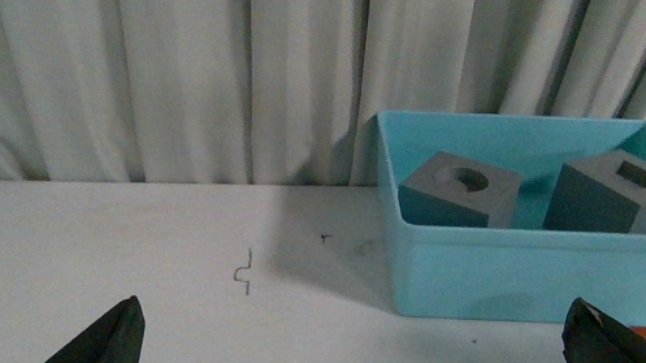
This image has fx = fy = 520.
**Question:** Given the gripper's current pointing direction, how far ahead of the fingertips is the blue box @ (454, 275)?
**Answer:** 26.3 centimeters forward.

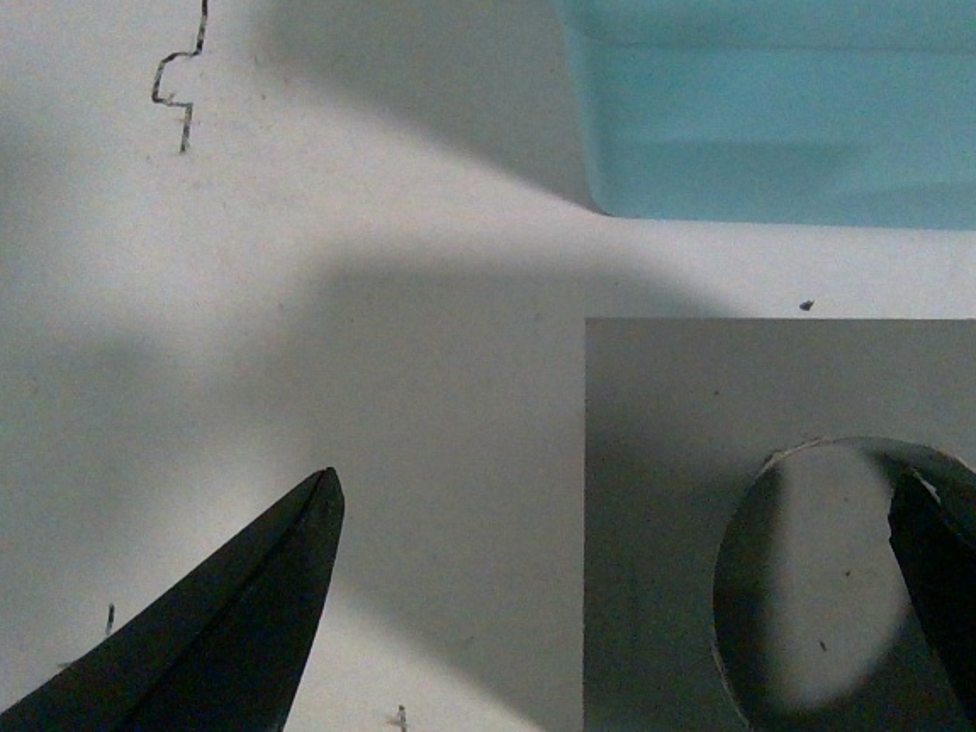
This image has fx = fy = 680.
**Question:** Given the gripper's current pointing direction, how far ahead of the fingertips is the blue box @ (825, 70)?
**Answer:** 5.4 centimeters forward.

